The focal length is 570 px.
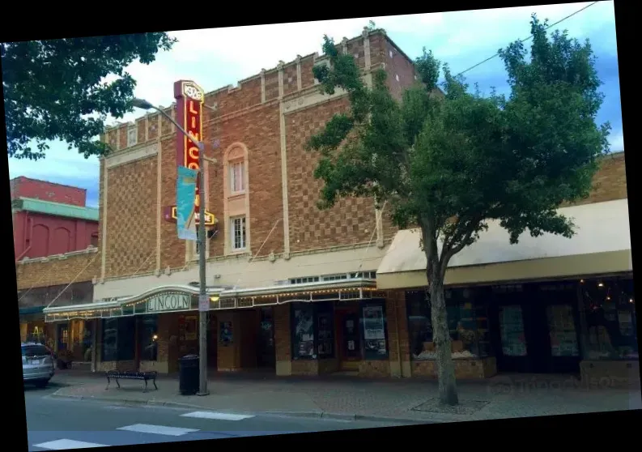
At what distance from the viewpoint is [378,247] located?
686 inches

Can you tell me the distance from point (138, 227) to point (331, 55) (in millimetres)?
13585

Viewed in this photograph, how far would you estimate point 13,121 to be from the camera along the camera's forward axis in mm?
10453

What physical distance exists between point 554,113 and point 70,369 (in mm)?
23619

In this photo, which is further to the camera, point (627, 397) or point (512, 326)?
point (512, 326)

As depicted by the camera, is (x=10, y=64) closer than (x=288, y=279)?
Yes

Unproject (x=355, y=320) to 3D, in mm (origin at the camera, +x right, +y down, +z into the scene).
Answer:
(1109, 3076, 18688)

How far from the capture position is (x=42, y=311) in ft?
82.7

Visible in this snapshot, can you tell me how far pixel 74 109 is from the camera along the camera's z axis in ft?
37.0

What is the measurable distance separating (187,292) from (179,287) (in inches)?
13.2

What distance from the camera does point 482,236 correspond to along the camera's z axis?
15.2 m

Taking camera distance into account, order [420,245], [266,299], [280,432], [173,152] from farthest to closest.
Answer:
[173,152], [266,299], [420,245], [280,432]

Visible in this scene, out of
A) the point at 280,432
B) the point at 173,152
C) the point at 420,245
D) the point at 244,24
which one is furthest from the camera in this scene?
the point at 173,152

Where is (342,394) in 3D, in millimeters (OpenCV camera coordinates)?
(536, 4274, 14578)

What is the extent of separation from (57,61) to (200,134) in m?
10.4

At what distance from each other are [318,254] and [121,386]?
25.8ft

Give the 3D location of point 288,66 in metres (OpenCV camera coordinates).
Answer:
(-1.14, -5.65, 20.23)

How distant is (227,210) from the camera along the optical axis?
21109 mm

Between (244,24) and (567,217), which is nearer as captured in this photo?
(244,24)

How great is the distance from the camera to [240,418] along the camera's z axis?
12.6m

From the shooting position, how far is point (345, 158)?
12.9 m

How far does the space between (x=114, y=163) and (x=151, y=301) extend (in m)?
8.06

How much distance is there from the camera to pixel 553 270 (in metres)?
13.3
